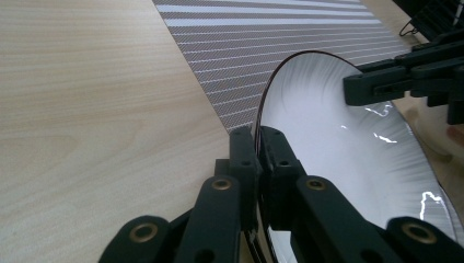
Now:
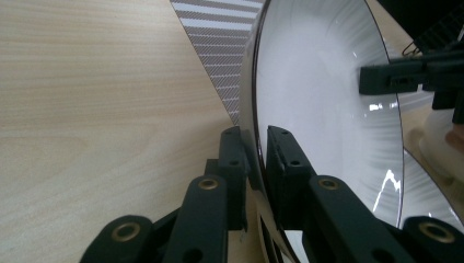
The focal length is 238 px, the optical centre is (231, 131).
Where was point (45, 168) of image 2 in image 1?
[41, 163]
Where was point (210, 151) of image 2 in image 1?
[194, 143]
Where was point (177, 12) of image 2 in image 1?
[162, 14]
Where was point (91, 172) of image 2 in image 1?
[82, 165]
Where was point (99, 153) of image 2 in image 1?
[89, 149]
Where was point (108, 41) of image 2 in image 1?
[96, 46]
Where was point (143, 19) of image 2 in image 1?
[128, 23]
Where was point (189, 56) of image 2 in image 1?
[174, 54]
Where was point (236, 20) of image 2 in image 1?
[221, 16]
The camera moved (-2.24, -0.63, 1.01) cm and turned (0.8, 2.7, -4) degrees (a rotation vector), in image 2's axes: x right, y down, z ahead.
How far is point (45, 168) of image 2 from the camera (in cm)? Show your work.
Match in image 1: (41, 163)
Lens distortion: small
Without the rotation = (41, 163) rotated by (-0.8, -2.7, 4) degrees = (20, 153)
Disparity in x = 20 − 45 = -25 px
Pixels from centre = 20 − 231 = -211 px
Depth = (focal length × move right − pixels from centre × move ahead) ÷ disparity = (238 × (-2.24) − (-211) × 1.01) ÷ (-25) = (-533.12 − (-213.11)) ÷ (-25) = -320.01 ÷ (-25) = 12.8 cm
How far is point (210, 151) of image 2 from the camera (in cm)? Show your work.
Match in image 1: (194, 143)
Lens distortion: small
Without the rotation = (194, 143) rotated by (-0.8, -2.7, 4) degrees = (182, 143)
Disparity in x = 182 − 210 = -28 px
Pixels from centre = 182 − 231 = -49 px
Depth = (focal length × move right − pixels from centre × move ahead) ÷ disparity = (238 × (-2.24) − (-49) × 1.01) ÷ (-28) = (-533.12 − (-49.49)) ÷ (-28) = -483.63 ÷ (-28) = 17.3 cm
